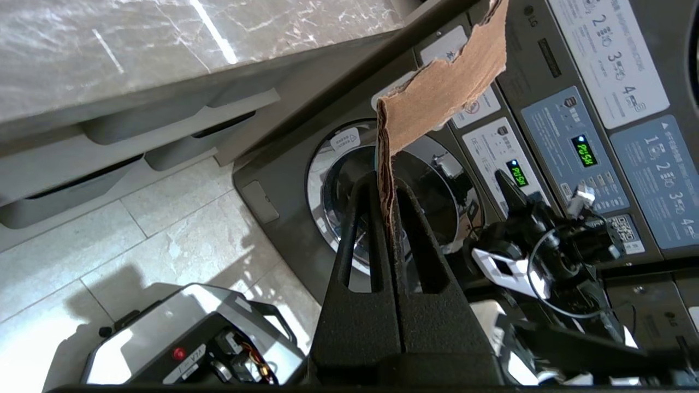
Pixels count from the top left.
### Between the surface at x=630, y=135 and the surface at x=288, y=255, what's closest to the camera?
The surface at x=630, y=135.

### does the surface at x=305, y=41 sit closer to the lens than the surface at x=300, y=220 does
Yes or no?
Yes.

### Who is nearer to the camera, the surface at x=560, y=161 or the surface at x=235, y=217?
The surface at x=560, y=161.

